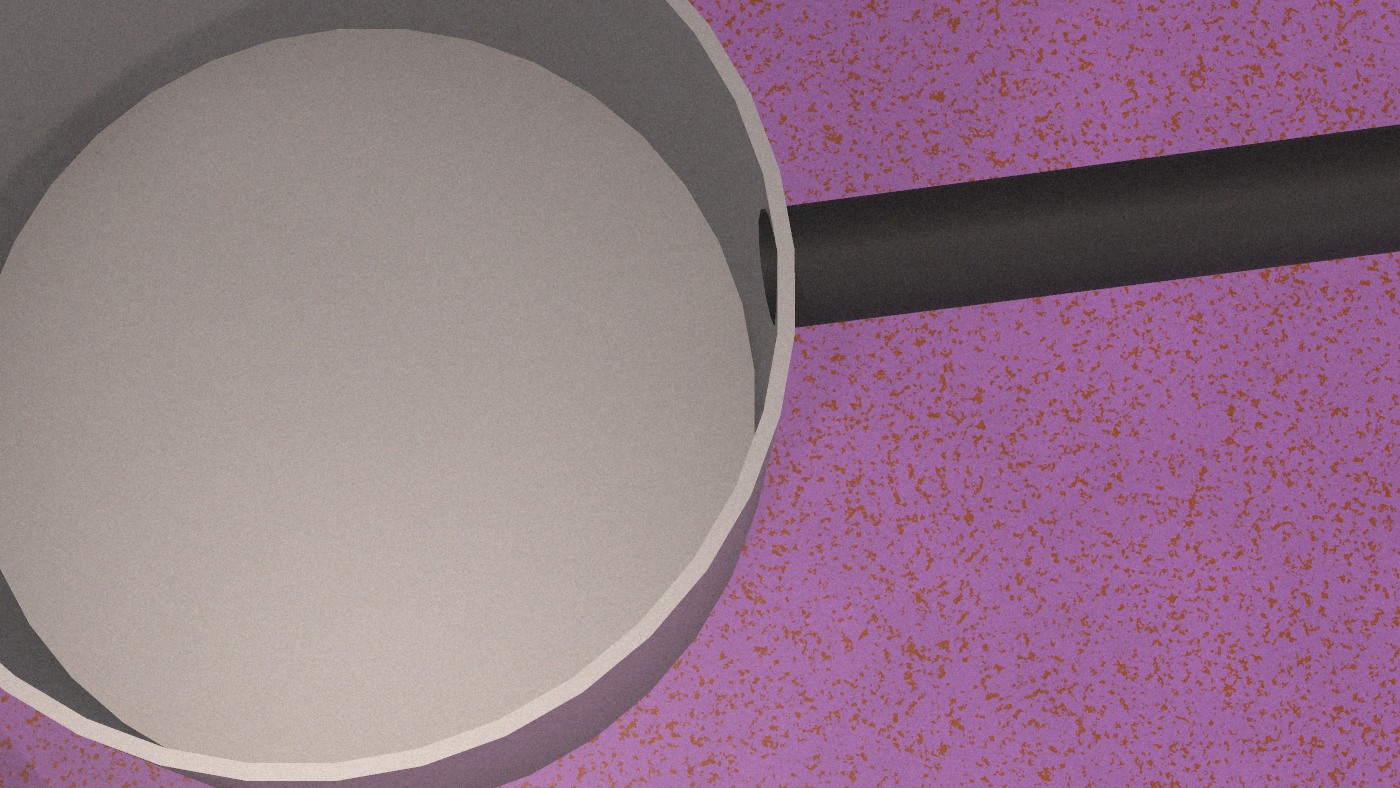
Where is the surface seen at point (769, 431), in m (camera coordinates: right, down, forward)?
(0.012, 0.006, 0.529)

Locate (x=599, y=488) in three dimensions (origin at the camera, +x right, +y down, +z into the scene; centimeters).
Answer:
(-2.0, 1.9, 61.9)

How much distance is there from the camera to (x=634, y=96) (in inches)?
24.21

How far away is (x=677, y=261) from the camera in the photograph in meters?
0.629

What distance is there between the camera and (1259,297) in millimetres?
631

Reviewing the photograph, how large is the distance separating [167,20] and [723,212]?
0.382ft

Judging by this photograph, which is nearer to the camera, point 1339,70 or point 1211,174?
point 1211,174

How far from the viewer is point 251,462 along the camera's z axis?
62.0cm

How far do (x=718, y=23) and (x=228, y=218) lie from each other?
109 millimetres

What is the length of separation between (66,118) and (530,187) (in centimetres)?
9.4

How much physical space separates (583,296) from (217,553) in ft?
0.295

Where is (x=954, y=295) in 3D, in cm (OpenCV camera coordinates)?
(4.4, -1.7, 53.5)

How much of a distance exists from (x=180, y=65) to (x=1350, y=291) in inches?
9.62

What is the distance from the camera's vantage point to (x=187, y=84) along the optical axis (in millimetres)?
637

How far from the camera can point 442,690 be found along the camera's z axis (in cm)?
61.0

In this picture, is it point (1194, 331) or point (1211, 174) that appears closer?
point (1211, 174)

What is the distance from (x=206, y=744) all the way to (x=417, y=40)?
0.495 feet

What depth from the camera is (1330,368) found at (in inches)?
24.74

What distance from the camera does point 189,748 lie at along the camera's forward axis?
0.608 meters

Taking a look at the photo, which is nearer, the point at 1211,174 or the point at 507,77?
the point at 1211,174

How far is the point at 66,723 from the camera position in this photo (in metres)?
0.518
